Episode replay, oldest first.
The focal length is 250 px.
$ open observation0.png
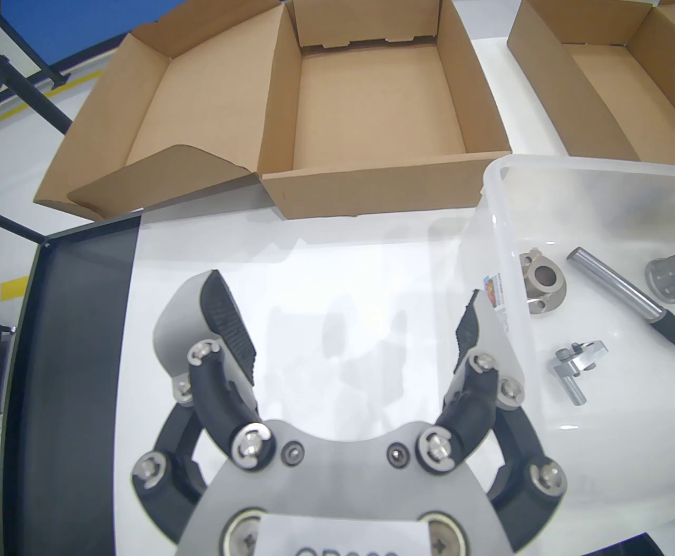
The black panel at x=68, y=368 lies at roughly 27.1 centimeters from the camera.
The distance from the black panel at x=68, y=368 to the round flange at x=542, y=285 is 49.5 centimeters.
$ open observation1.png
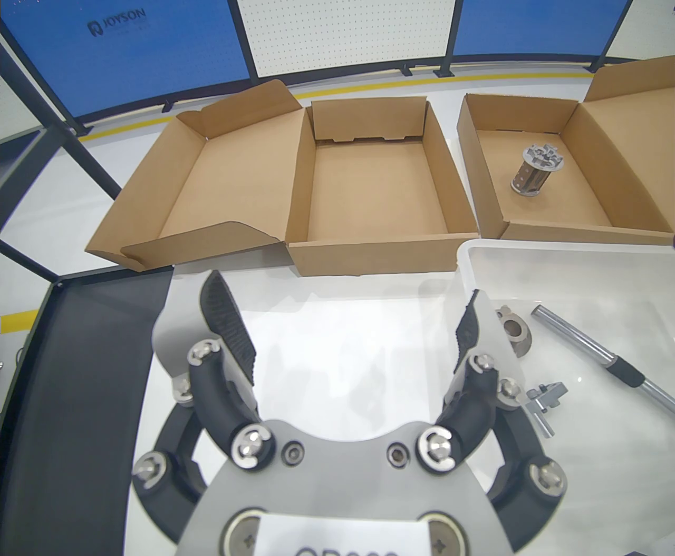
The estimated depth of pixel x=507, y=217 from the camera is 34.9 centimeters.
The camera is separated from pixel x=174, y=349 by 8.5 centimeters.
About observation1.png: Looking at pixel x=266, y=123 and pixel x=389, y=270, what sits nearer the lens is pixel x=389, y=270.
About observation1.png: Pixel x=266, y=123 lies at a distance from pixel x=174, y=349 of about 45.0 centimeters.
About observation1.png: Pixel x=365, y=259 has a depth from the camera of 29.7 centimeters.
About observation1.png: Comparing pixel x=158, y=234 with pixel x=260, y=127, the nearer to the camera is pixel x=158, y=234.
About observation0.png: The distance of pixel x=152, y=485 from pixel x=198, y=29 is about 49.9 centimeters.
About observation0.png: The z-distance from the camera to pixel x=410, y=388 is 20.6 centimeters.
